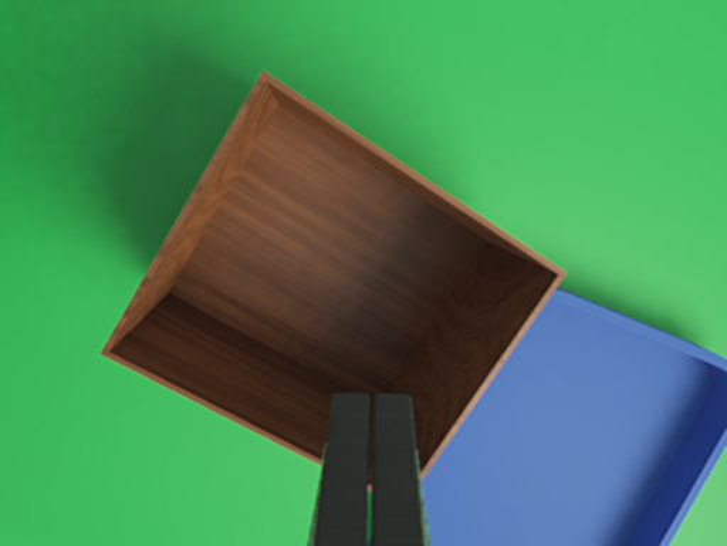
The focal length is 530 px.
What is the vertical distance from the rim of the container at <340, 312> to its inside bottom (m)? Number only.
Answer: 0.067
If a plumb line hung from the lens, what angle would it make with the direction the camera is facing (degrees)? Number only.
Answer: 14
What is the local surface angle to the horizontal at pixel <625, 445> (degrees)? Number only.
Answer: 0
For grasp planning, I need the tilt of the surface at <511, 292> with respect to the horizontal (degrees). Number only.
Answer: 90
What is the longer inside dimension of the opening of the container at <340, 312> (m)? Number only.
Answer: 0.100
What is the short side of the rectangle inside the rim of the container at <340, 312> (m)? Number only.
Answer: 0.086
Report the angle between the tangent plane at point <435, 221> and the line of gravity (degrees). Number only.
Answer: 89
